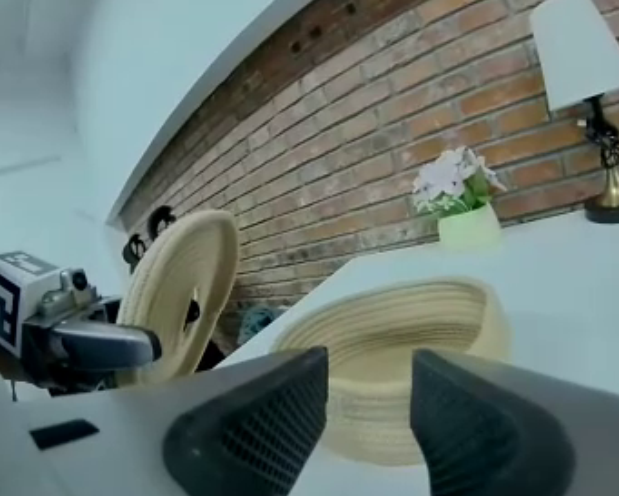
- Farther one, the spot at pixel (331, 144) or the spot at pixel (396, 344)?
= spot at pixel (331, 144)
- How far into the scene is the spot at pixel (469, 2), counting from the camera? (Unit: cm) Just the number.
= 36.9
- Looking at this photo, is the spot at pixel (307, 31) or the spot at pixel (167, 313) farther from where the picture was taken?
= spot at pixel (307, 31)
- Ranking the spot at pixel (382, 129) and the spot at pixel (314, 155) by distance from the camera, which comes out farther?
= spot at pixel (314, 155)
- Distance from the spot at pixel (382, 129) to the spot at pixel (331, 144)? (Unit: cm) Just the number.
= 15.7
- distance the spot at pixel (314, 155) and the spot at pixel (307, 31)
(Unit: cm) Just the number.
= 35.2
